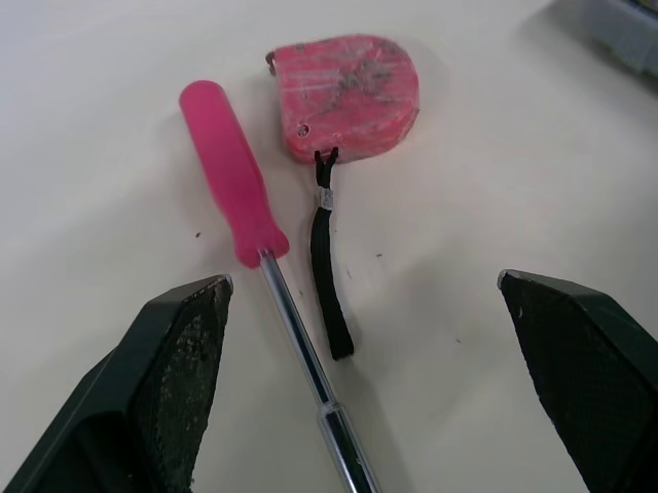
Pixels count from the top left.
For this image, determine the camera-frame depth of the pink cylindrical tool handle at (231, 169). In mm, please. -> 149 millimeters
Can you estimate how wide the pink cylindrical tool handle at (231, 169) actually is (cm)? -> 1.9 centimeters
